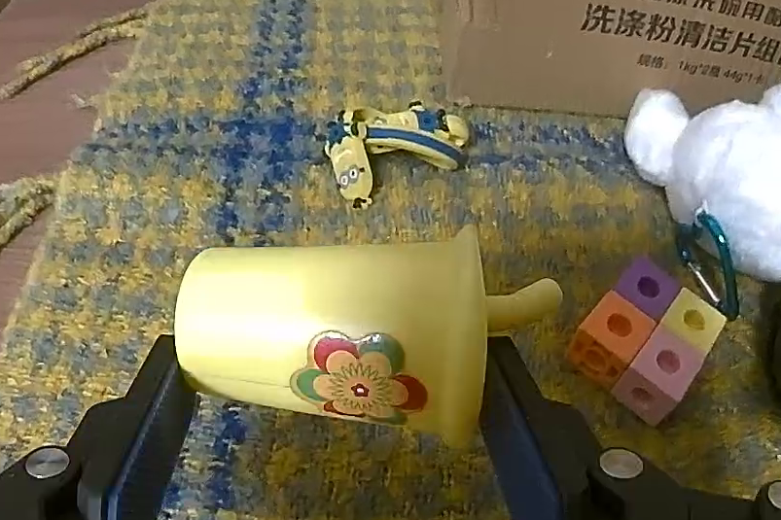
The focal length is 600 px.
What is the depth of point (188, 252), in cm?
20.7
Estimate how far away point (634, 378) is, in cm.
15.6
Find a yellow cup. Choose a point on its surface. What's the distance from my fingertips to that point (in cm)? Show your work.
Where the fingertips would meet: pixel (331, 352), depth ≈ 13.1 cm
Yellow cup: pixel (331, 326), depth ≈ 9.7 cm
Forward = object depth - fingertip depth = 9.7 - 13.1 = -3.4 cm
Right of the fingertips ≈ 0.0 cm
Down from the fingertips ≈ -1.4 cm
Straight-line distance = sqrt(forward^2 + right^2 + down^2) = sqrt((-3.4)^2 + 0.0^2 + (-1.4)^2) = 3.7 cm
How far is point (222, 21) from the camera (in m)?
0.321
